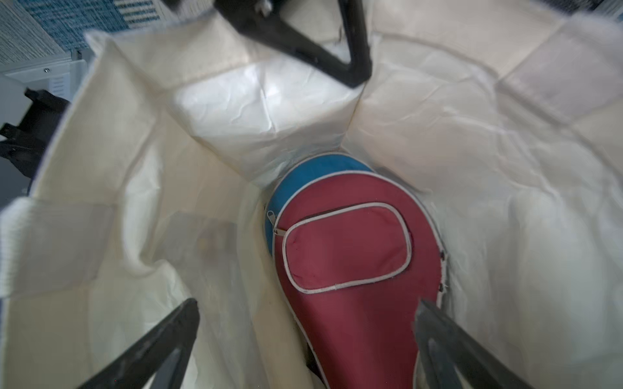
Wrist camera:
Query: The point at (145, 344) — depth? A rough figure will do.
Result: 0.07 meters
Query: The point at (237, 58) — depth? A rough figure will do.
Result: 0.13 meters
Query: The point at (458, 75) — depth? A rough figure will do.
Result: 0.13 meters
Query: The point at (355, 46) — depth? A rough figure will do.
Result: 0.13 meters
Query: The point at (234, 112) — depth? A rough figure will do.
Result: 0.16 meters
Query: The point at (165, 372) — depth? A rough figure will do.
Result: 0.08 meters
